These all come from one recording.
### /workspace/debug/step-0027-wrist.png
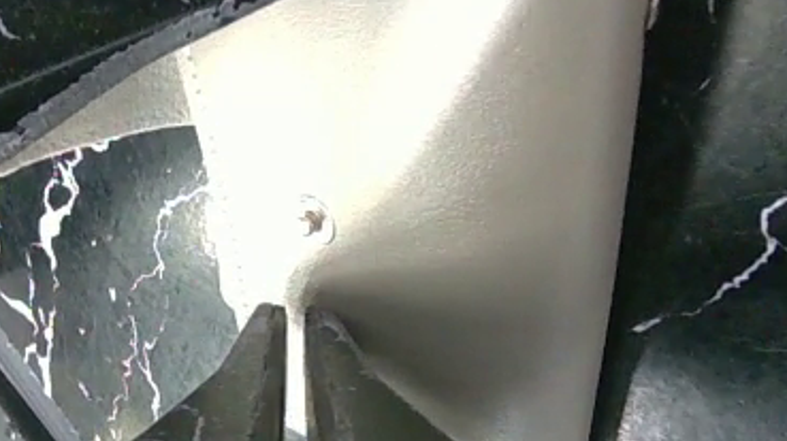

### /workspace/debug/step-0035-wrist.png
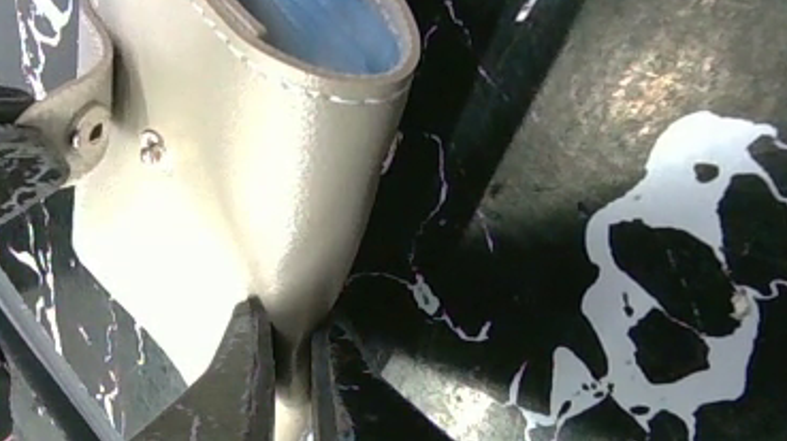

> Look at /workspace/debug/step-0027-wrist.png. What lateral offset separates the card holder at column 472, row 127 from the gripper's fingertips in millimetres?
22 millimetres right
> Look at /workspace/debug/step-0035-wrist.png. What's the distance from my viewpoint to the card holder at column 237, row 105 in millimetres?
108 millimetres
